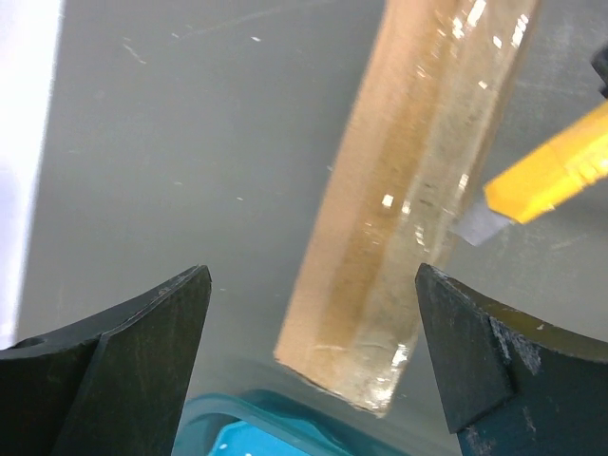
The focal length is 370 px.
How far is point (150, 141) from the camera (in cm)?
44.8
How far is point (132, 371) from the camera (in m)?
0.09
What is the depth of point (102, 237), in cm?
48.6
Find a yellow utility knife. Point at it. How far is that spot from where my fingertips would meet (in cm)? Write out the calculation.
Where the fingertips would meet: pixel (311, 276), depth ≈ 14.9 cm
Yellow utility knife: pixel (568, 163), depth ≈ 12.6 cm
Forward = object depth - fingertip depth = 12.6 - 14.9 = -2.3 cm
Right of the fingertips ≈ 8.8 cm
Down from the fingertips ≈ -4.1 cm
Distance = √(forward² + right² + down²) = √((-2.3)² + 8.8² + (-4.1)²) = 10.0 cm
